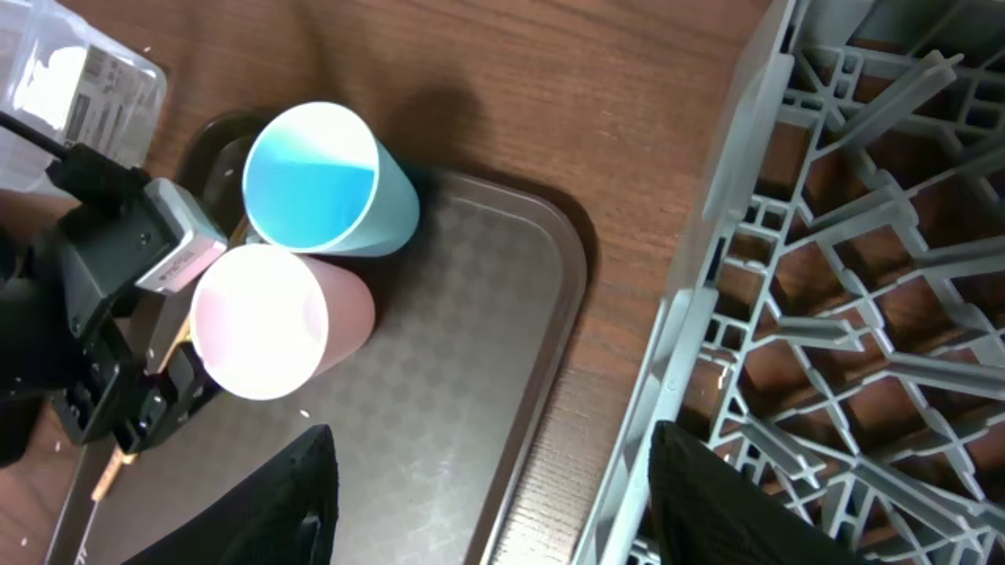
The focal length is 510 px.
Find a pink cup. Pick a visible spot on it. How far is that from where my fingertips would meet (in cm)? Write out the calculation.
Where the fingertips would meet: at (496, 467), depth ≈ 9.5 cm
Pink cup: at (288, 327), depth ≈ 28.6 cm
Ahead = object depth - fingertip depth = 28.6 - 9.5 = 19.1 cm
Right of the fingertips ≈ -11.8 cm
Down from the fingertips ≈ -0.8 cm
Total distance = sqrt(ahead^2 + right^2 + down^2) = sqrt(19.1^2 + (-11.8)^2 + (-0.8)^2) = 22.5 cm
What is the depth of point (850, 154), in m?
0.26
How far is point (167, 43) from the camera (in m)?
0.39
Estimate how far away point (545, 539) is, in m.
0.30
